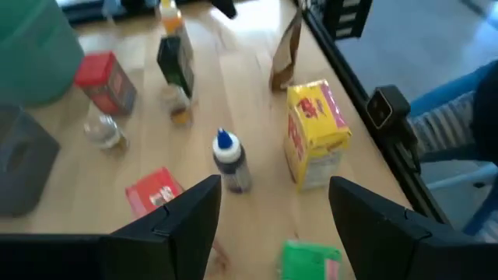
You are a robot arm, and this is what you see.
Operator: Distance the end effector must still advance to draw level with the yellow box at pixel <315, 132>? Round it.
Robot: 11 centimetres.
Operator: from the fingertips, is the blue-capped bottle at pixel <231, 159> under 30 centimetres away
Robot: Yes.
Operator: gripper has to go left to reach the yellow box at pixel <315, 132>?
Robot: No.
